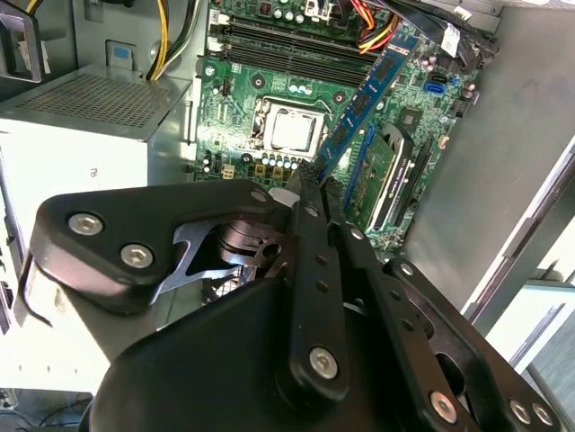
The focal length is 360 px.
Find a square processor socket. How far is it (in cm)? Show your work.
Location: (294, 128)
Endpoints: (289, 152), (297, 107)
Size in the image = √((297 − 289)² + (152 − 107)²) = 46 px
True size ≈ 4.3 cm
Depth = focal length × true size ÷ size in the image = 360 × 4.3 ÷ 46 = 33.7 cm
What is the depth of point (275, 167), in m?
0.355
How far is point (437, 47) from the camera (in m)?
0.303
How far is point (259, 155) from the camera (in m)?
0.353
